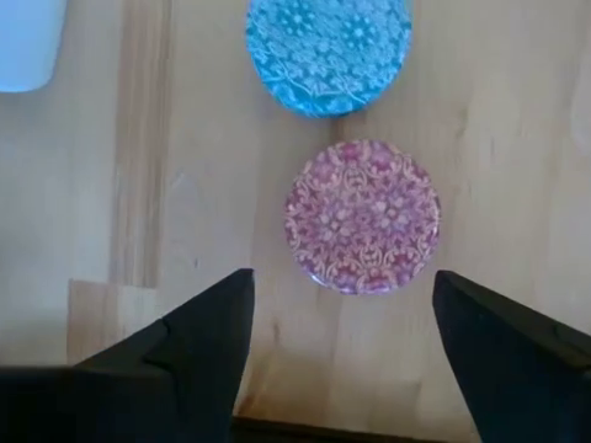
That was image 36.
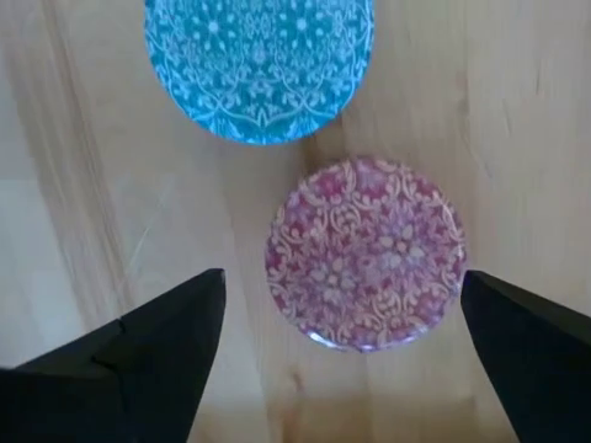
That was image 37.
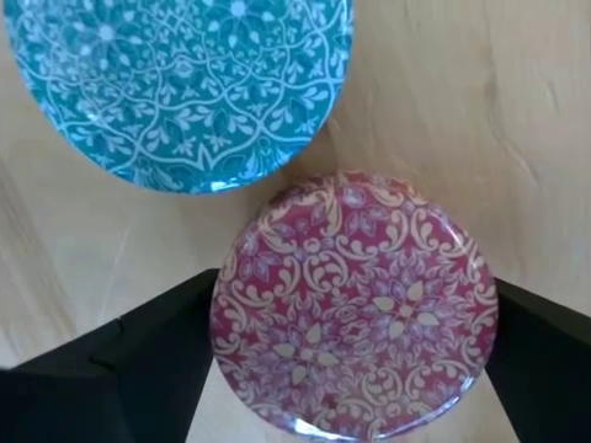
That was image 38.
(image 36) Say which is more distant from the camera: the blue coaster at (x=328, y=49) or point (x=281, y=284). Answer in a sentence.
That's point (x=281, y=284).

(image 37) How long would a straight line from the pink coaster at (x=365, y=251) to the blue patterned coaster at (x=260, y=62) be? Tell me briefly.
Close to 59 mm.

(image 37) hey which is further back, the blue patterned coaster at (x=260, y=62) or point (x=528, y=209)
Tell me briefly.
Point (x=528, y=209), by depth.

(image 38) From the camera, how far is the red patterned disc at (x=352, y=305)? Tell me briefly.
Maybe 79 mm.

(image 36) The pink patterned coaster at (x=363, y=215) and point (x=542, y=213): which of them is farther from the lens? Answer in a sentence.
Point (x=542, y=213) sits farther back.

